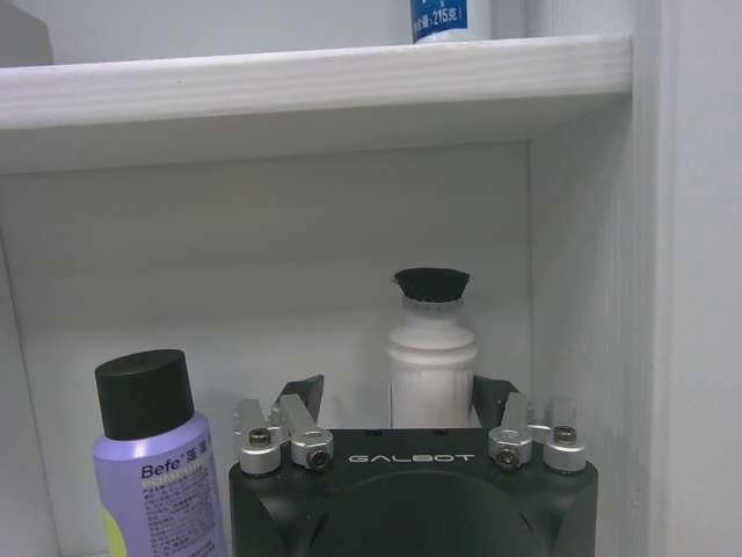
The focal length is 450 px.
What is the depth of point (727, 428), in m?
0.125
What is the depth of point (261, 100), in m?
0.136
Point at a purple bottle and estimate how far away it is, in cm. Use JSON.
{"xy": [155, 475], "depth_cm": 16.8}
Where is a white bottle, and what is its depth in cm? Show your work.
Position in the image: (431, 351)
Endpoints: (387, 348), (475, 348)
Size in the image = 475 - 387 = 88 px
Real size ≈ 3.7 cm
Depth = focal length × real size / size in the image = 450 × 3.7 / 88 = 18.9 cm
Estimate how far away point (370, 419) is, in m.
0.238
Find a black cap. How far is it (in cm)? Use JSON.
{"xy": [145, 399], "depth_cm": 17.1}
